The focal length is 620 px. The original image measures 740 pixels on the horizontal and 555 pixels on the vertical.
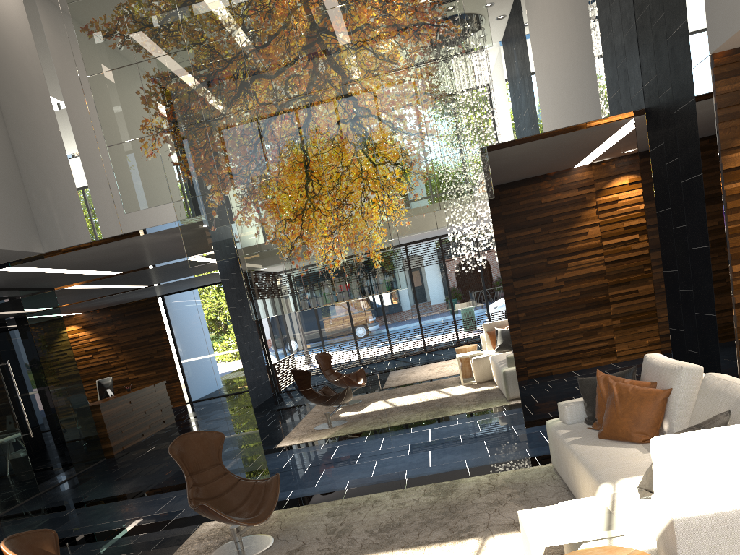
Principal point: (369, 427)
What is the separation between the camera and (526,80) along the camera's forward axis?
19.0 ft

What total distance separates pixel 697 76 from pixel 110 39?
15.4 ft

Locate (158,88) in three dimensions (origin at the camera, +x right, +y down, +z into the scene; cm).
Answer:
(-178, -285, 524)

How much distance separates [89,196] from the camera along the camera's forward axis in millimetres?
6406

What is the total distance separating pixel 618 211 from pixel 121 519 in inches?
297

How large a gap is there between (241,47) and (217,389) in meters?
11.7

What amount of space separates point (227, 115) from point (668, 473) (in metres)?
4.63

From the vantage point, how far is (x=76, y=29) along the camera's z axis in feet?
17.1

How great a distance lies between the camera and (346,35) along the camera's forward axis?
502 centimetres

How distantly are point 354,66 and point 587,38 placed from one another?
228 centimetres

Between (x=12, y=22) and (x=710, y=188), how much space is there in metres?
6.61

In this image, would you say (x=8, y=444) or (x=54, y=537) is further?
(x=8, y=444)

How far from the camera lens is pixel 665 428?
12.7 ft

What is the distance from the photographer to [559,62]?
5.74 meters

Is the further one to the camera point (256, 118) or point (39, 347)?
point (39, 347)

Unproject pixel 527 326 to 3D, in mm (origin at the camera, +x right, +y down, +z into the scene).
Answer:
(2301, -1477, 9122)

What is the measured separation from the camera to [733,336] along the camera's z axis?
4.87 metres

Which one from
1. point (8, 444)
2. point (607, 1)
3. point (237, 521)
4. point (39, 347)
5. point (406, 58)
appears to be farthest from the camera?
point (39, 347)

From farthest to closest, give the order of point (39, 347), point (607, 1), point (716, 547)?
point (39, 347), point (607, 1), point (716, 547)

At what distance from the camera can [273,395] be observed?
21.9ft

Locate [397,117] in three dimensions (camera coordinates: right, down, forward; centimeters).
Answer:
(22, -255, 512)

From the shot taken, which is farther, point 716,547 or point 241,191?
point 241,191

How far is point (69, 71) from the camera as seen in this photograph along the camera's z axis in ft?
20.2
